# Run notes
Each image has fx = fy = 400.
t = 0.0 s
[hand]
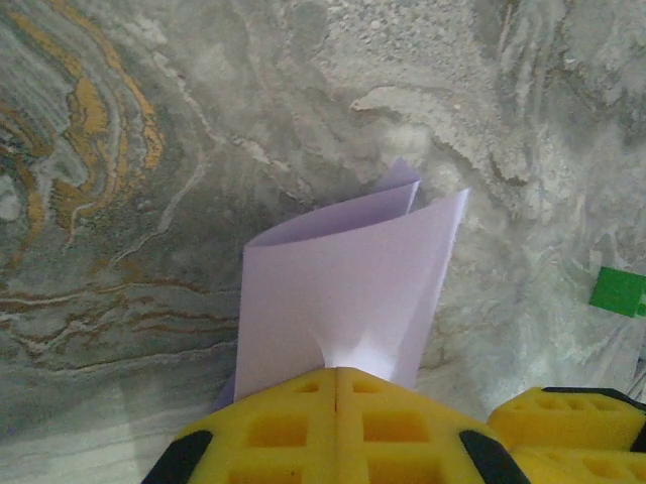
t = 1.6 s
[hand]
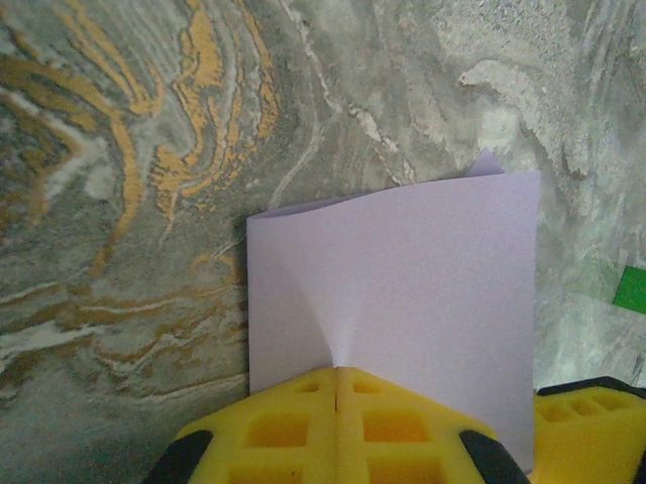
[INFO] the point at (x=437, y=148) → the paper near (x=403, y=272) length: 1.3 inches
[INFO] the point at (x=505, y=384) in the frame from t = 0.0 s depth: 9.1 inches
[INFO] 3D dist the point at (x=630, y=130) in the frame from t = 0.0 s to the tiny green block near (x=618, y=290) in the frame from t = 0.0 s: 4.5 inches
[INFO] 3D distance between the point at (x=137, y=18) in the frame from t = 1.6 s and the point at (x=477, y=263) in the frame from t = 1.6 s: 3.9 inches
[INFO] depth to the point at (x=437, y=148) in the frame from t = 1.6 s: 3.9 inches
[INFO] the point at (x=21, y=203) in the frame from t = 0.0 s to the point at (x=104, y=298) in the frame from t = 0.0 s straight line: 1.0 inches
